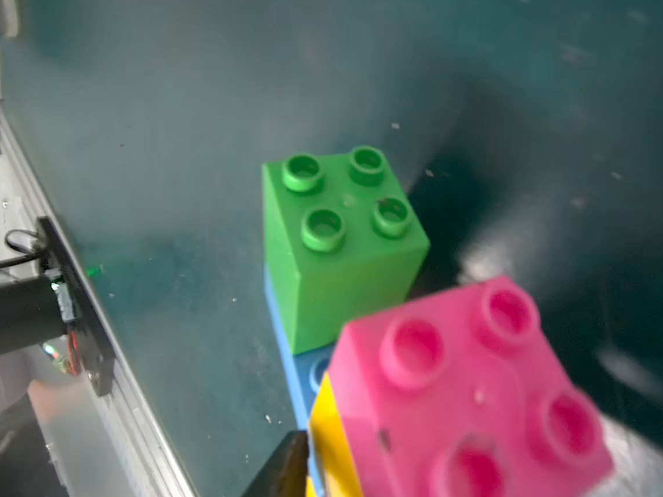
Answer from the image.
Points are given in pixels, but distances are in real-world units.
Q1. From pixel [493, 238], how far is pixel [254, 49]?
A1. 13.1 centimeters.

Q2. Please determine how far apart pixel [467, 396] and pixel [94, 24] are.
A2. 34.9 centimeters.

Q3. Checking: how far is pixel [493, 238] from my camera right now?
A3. 10.8 centimeters.

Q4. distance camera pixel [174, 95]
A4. 23.3 centimeters.

